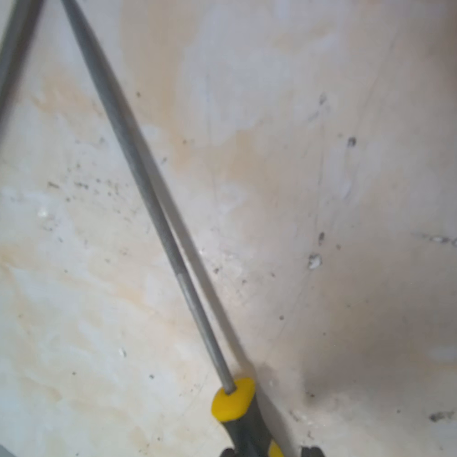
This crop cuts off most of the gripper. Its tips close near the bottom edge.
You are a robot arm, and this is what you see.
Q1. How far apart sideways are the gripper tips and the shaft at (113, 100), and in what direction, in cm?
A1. left 4.4 centimeters

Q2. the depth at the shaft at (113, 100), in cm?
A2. 8.3 centimeters

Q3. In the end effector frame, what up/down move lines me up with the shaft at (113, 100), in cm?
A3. up 9.0 centimeters

